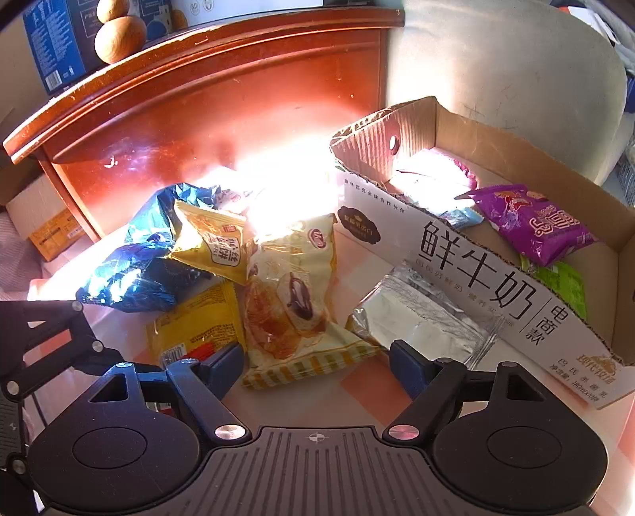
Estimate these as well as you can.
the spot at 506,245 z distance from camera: 21.9 cm.
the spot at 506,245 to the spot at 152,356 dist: 30.2 cm.
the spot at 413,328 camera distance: 16.4 cm.
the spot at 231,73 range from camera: 24.7 cm.
